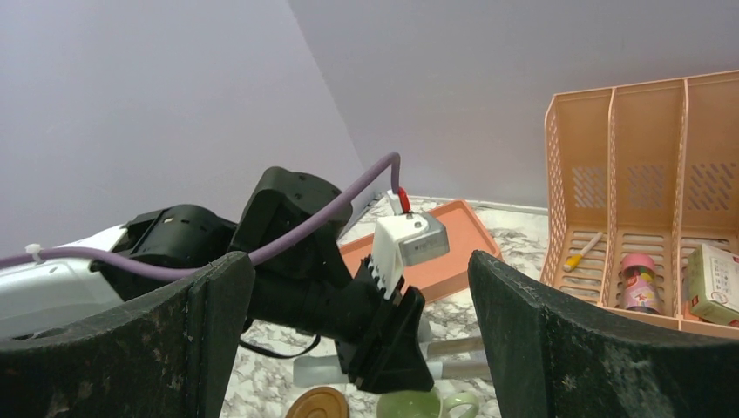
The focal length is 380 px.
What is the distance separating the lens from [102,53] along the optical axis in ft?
2.041

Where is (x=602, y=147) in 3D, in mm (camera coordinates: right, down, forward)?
(365, -101, 593)

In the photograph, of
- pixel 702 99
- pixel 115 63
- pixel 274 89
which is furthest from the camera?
pixel 274 89

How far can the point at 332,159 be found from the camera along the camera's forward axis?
1.016m

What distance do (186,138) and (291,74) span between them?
29.6 cm

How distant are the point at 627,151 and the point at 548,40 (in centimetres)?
21.5

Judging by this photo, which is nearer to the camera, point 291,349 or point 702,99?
point 702,99

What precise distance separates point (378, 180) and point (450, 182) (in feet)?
0.789

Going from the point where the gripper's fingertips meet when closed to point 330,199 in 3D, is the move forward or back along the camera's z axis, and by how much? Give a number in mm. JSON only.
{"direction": "forward", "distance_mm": 130}

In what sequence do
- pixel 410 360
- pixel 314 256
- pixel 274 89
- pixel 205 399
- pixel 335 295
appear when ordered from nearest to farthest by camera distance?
pixel 205 399, pixel 314 256, pixel 335 295, pixel 410 360, pixel 274 89

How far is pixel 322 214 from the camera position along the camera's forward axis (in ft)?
0.835

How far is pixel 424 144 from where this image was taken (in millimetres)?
900

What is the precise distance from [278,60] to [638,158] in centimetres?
73.7

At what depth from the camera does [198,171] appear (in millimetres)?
759

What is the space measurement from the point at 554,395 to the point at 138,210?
2.511ft

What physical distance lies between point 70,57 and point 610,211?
2.852 ft

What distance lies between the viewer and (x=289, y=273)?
10.84 inches

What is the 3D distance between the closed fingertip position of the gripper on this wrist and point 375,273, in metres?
0.192

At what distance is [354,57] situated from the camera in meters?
0.858

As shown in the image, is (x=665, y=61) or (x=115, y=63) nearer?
(x=665, y=61)

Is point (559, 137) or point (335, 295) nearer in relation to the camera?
point (335, 295)

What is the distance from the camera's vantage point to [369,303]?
0.317 meters

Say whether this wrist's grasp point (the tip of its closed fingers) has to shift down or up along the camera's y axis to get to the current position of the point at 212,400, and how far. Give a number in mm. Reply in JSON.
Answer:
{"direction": "down", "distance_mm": 37}

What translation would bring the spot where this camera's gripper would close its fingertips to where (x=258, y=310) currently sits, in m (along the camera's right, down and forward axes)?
(-0.079, 0.055, 0.134)

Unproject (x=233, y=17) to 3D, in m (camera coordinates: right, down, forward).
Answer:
(-0.286, -0.401, 0.776)

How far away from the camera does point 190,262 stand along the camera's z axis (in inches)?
10.28

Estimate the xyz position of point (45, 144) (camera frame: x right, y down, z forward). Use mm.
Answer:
(-507, -105, 582)
